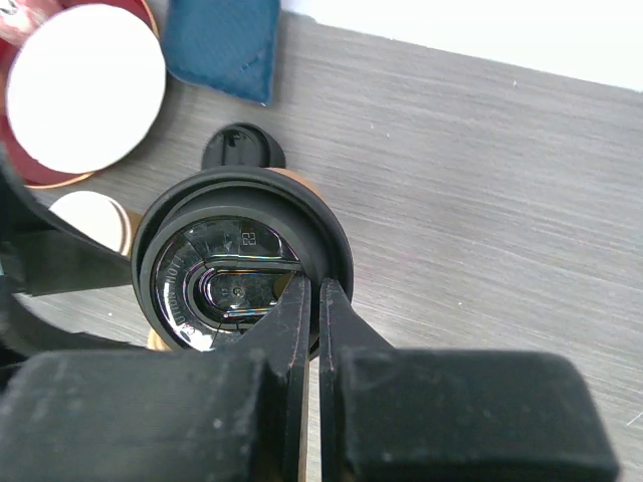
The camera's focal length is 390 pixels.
What depth would a depth sensor at the camera report for the loose black lid seen at (241, 149)? In cm, please.
Answer:
Close to 41.8 cm.
Quick one: pixel (237, 189) or the blue cloth seen at (223, 40), which is farther out from the camera?
Answer:
I think the blue cloth seen at (223, 40).
Please tell me whether pixel (407, 407) or pixel (148, 118) is farther from the camera.
Answer:
Pixel (148, 118), I'd say.
